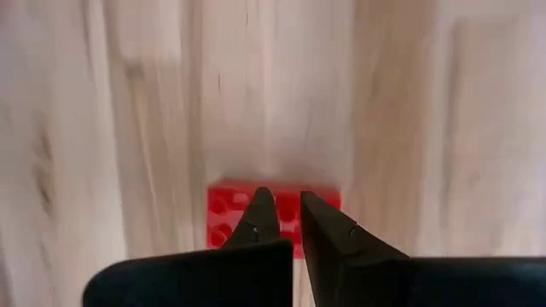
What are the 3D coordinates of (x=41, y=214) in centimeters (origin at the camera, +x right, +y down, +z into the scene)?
(-14.7, 3.7, 17.1)

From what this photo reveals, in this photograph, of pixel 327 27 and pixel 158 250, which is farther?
pixel 158 250

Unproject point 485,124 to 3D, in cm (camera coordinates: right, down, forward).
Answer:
(9.8, -1.5, 13.1)

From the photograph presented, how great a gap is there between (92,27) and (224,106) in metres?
0.087

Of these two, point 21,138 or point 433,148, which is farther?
point 21,138

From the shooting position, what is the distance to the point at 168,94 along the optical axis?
5.91 inches

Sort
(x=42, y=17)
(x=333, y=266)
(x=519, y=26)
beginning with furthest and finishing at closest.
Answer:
(x=42, y=17) > (x=519, y=26) > (x=333, y=266)

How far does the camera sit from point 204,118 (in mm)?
149

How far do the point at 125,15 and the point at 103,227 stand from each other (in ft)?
0.401

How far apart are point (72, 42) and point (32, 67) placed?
0.030 metres

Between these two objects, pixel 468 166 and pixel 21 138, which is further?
pixel 21 138

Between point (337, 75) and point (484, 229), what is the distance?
0.106 m

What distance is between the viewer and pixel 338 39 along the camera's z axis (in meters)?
0.135

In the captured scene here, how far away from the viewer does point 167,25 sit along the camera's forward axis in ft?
0.478

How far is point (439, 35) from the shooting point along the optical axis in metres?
0.129

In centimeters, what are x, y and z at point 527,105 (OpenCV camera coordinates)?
(11.6, -2.3, 12.7)

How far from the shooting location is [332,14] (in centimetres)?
13.4

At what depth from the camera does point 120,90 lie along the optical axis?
0.154 m

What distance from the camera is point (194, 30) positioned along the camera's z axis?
14.4 cm

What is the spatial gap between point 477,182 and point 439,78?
5.4cm

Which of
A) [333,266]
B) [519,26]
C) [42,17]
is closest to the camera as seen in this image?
[333,266]

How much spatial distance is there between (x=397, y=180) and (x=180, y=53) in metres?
0.131

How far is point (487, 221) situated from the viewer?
135mm
